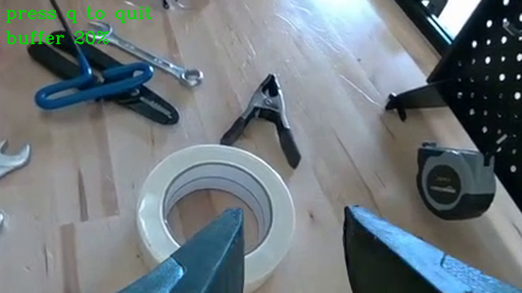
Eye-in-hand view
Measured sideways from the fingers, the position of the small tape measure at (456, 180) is 14.7 cm to the right.
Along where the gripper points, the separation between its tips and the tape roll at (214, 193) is 20.2 cm.
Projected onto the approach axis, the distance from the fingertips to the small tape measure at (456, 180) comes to 18.9 cm.
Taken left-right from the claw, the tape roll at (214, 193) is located 4.9 cm to the left.
